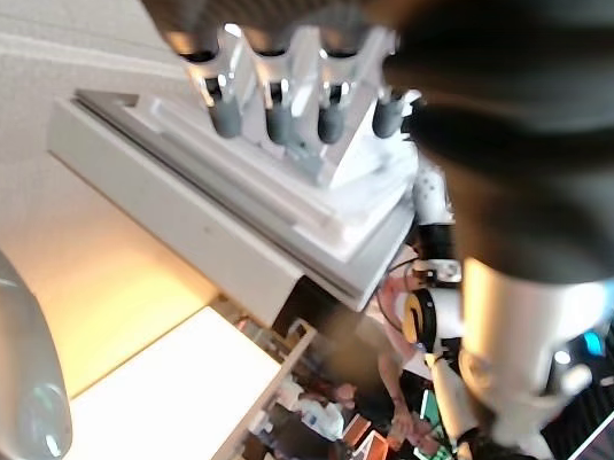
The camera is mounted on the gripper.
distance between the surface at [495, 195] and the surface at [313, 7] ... 5.2 cm.
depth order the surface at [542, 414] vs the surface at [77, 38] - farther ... The surface at [77, 38].
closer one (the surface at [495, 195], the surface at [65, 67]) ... The surface at [495, 195].
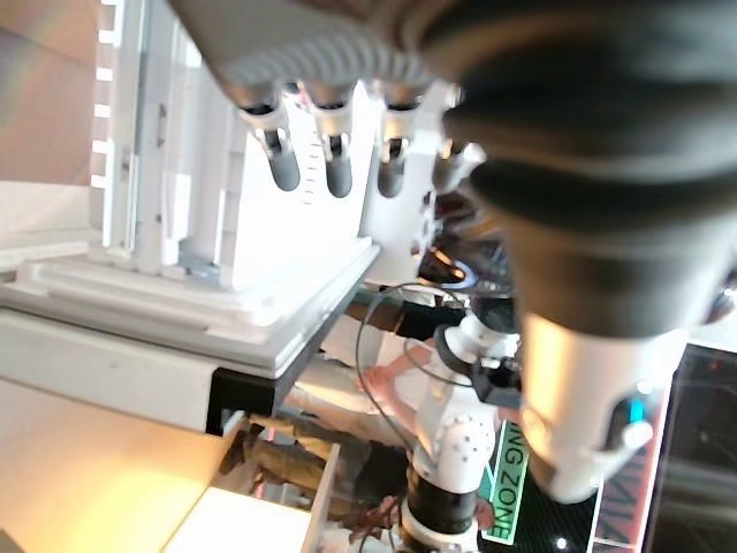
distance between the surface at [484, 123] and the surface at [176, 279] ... 28.9 cm.
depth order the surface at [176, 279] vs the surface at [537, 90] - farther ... The surface at [176, 279].
